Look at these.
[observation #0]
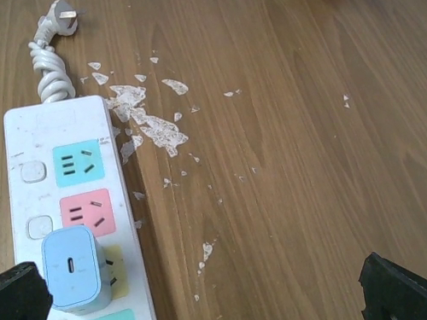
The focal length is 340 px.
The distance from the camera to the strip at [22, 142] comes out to 243 millimetres.
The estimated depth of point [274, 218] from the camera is 278 millimetres.
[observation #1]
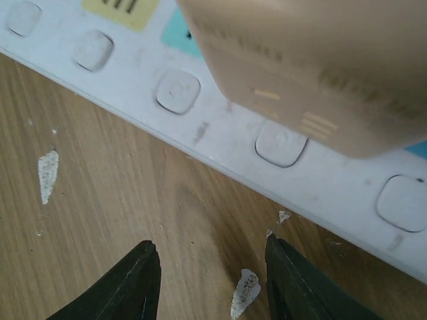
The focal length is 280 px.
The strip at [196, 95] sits 123 millimetres from the camera.
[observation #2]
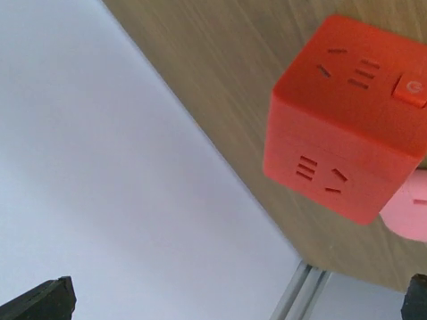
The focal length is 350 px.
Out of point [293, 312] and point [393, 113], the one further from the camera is point [293, 312].
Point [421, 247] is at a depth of 250 millimetres.
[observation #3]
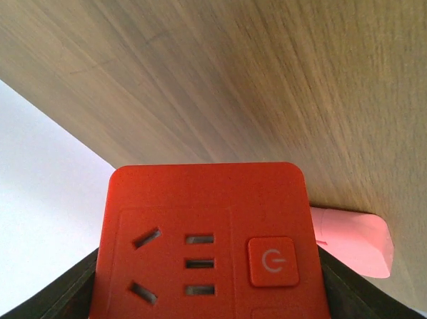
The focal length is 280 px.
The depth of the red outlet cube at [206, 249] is 69 millimetres.
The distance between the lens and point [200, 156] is 158 millimetres.
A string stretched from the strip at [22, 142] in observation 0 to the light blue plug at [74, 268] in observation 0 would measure 122 millimetres.
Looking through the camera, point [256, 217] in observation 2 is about 381 millimetres away.
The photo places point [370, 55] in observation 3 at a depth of 70 millimetres.
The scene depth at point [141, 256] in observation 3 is 69 millimetres.
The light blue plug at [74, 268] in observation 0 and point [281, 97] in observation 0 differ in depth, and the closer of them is the light blue plug at [74, 268] in observation 0.
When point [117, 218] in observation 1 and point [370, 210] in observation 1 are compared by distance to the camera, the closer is point [370, 210] in observation 1.
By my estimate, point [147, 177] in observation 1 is 134 millimetres from the camera.
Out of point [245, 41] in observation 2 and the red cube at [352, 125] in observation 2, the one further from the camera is point [245, 41] in observation 2.
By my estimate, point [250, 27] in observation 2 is 192 millimetres from the camera.
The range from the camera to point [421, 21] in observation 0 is 432 millimetres.
